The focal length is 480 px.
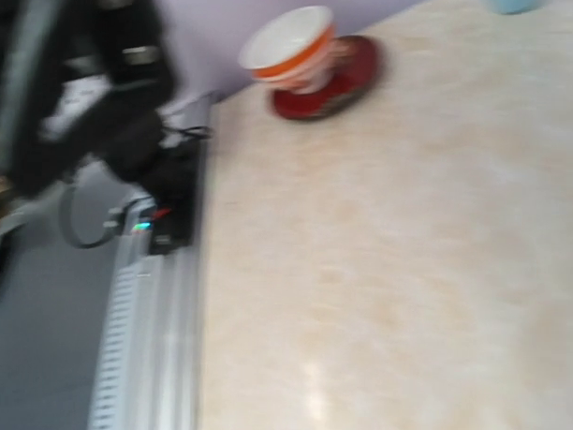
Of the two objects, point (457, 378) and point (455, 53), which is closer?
point (457, 378)

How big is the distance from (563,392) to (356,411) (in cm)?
14.6

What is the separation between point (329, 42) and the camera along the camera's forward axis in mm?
547

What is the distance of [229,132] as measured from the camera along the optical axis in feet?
2.159

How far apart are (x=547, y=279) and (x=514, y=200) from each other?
0.079 m

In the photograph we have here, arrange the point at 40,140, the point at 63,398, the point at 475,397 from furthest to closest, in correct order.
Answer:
the point at 63,398 → the point at 475,397 → the point at 40,140

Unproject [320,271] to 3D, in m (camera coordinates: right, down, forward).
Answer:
(0.031, 0.051, 0.435)

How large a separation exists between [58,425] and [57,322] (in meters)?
0.156

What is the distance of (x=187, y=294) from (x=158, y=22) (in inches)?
15.34

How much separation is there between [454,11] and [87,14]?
57.2 cm

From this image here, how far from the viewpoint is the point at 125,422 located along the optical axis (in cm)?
43.1

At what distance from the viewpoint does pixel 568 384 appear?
0.276 metres

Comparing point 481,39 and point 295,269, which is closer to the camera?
point 295,269

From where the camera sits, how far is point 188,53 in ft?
2.350

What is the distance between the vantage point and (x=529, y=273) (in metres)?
0.335

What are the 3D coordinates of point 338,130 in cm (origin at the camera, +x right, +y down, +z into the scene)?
(6.0, -9.7, 54.4)

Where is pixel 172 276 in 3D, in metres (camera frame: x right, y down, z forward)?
(-0.128, 0.070, 0.529)

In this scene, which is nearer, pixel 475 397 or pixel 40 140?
pixel 40 140

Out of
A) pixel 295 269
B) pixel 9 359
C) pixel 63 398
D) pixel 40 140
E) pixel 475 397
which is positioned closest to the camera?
pixel 40 140

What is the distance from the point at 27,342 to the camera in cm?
59.5

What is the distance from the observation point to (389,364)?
0.348 meters

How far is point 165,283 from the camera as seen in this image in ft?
1.738

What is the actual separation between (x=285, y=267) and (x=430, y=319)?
0.512ft
